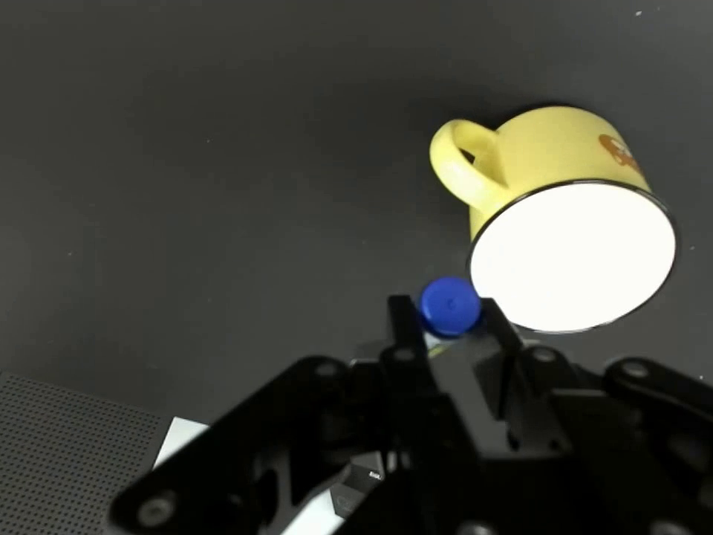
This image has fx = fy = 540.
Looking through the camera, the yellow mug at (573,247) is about 25.7 cm away.
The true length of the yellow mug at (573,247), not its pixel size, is 11.5 cm.
